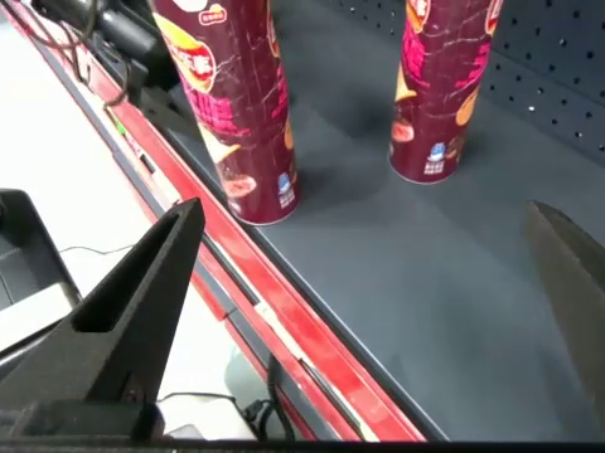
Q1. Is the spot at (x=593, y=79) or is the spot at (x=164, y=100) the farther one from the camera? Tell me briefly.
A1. It would be the spot at (x=164, y=100).

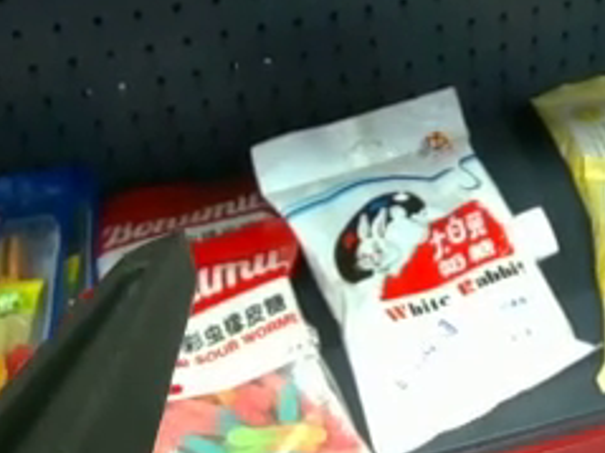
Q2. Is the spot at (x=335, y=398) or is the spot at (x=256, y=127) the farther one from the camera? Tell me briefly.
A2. It would be the spot at (x=256, y=127).

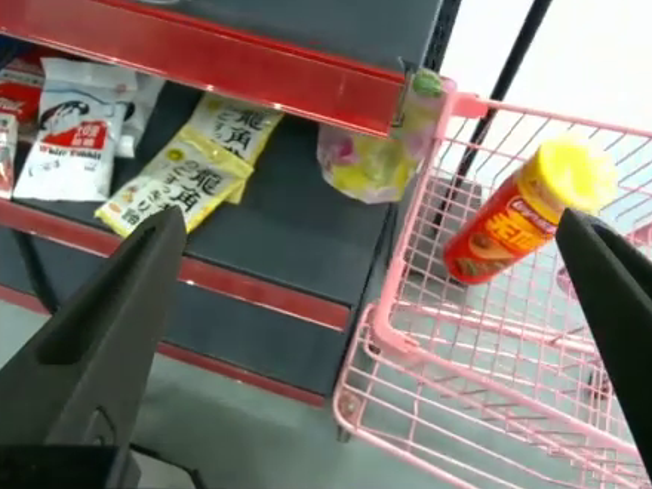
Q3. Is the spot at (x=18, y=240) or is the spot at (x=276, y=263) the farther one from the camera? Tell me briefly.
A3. It would be the spot at (x=18, y=240).

